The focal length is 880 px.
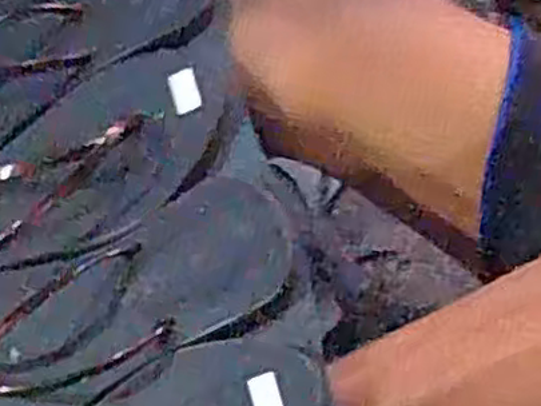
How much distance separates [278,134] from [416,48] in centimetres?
8.2

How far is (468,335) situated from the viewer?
0.38 m

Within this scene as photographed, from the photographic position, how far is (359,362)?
402mm

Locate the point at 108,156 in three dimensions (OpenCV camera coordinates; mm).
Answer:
(-84, -24, 455)

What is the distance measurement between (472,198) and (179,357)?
0.533ft

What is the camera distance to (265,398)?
1.275ft

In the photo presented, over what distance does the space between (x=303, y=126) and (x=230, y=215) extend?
0.06 meters

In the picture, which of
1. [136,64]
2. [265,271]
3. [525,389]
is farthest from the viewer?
[136,64]

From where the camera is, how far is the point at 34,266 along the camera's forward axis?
456mm

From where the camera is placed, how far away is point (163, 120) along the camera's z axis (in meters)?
0.46

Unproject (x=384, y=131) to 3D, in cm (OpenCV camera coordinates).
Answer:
(5.7, -3.6, 45.2)

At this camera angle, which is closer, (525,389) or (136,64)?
(525,389)

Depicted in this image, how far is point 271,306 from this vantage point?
417 mm

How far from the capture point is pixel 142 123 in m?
0.46

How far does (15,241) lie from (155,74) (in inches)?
4.57

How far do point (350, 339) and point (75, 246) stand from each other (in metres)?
0.15

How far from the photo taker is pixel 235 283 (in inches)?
16.71

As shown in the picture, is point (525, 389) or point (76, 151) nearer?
point (525, 389)

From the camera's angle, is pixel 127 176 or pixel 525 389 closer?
pixel 525 389

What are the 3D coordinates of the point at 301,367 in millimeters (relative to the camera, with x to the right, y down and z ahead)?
(14, 76, 405)

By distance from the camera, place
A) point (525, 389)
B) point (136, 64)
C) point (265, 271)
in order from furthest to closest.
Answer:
point (136, 64) > point (265, 271) > point (525, 389)

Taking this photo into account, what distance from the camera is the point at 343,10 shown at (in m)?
0.46

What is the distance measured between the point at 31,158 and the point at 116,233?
0.215 ft
